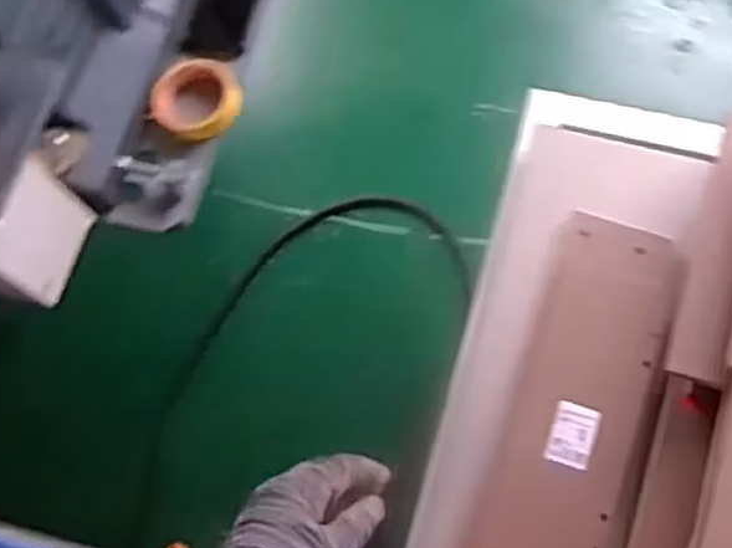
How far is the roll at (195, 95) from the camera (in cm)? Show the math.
Edge pixels: (148, 101), (242, 101)
True size ≈ 11.0 cm
Size in the image = 242 - 148 = 94 px
Focal length ≈ 920 px
Depth = focal length · true size / size in the image = 920 · 11.0 / 94 = 107.7 cm
